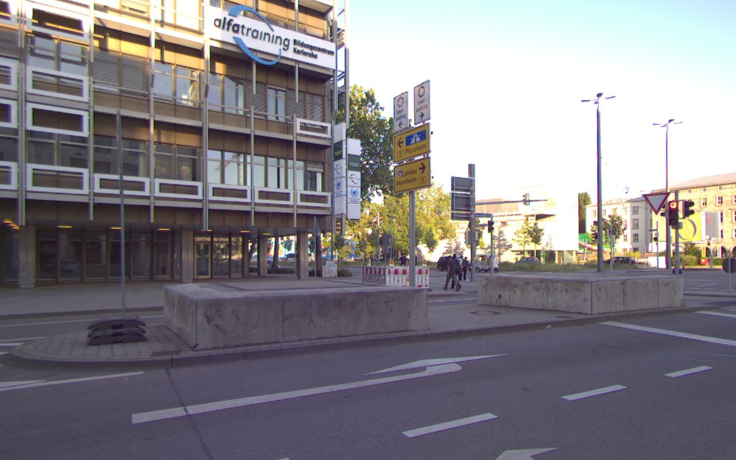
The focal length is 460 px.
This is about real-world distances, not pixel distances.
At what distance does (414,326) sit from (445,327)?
1.85 feet

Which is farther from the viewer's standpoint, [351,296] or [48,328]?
[48,328]

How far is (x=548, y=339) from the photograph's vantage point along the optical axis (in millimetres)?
7612

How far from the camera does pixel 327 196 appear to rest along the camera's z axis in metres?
27.7

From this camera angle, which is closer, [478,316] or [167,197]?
[478,316]

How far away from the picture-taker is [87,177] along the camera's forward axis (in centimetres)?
2085

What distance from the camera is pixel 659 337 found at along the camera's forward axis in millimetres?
7832

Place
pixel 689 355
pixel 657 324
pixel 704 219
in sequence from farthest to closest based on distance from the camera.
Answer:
pixel 704 219 > pixel 657 324 > pixel 689 355

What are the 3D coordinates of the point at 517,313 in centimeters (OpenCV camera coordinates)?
(322, 173, 980)

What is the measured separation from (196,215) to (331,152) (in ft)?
27.9

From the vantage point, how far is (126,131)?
22792 mm

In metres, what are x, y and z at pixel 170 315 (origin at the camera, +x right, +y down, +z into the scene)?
(-3.41, 1.42, 7.94)

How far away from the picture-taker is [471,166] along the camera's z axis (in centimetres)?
3159

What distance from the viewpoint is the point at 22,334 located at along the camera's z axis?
8429 millimetres

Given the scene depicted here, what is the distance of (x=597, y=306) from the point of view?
10493mm

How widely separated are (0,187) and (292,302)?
1882 cm

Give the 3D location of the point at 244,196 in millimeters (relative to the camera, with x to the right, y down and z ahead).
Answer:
(-6621, -1722, 24857)

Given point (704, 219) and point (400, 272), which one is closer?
point (400, 272)

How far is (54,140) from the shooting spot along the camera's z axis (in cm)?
2123

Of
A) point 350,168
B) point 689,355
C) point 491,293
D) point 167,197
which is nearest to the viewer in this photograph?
point 689,355

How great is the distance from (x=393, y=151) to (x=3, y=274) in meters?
25.1

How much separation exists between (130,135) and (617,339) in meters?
22.9

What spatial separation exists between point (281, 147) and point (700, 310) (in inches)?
862
